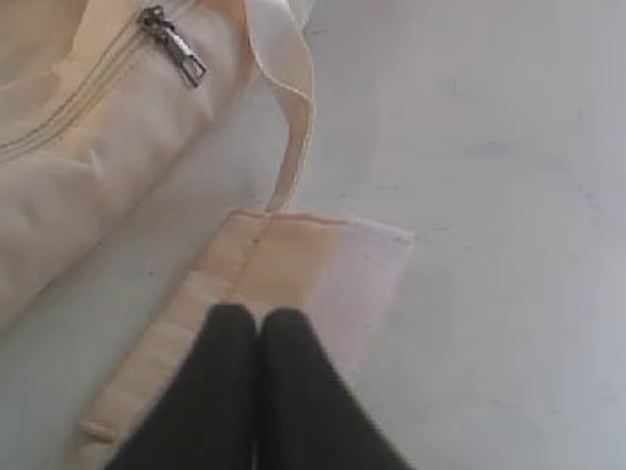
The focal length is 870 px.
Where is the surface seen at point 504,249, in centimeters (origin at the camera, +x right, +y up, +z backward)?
(7.8, -0.5, -36.8)

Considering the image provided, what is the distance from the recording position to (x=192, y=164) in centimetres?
40.6

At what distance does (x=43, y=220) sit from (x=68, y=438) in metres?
0.073

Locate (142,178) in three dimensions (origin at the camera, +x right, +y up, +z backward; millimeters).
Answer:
(-64, 21, -327)

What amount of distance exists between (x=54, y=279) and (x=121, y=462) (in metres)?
0.280

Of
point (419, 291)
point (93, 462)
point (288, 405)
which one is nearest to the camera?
point (288, 405)

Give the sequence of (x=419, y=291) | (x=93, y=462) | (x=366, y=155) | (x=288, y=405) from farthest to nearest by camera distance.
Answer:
(x=366, y=155) > (x=419, y=291) > (x=93, y=462) > (x=288, y=405)

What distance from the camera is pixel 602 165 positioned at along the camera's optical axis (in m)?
0.410

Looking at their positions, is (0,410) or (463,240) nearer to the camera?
(0,410)

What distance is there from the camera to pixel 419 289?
350 millimetres

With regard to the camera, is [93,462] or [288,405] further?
[93,462]

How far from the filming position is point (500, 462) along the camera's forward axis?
0.296 meters

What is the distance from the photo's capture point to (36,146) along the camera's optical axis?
29.4 cm

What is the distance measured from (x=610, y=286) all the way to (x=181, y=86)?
0.603ft

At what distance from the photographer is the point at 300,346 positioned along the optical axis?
0.349ft

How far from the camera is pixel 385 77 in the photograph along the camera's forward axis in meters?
0.463

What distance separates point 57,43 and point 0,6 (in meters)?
0.047

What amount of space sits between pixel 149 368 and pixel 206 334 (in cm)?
21.4

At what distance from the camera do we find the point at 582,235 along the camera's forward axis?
376mm

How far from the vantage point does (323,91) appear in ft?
1.485

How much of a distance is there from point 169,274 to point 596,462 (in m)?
0.167

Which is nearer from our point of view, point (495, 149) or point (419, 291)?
point (419, 291)

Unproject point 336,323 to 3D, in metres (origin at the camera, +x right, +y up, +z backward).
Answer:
(0.008, -0.033, -0.331)
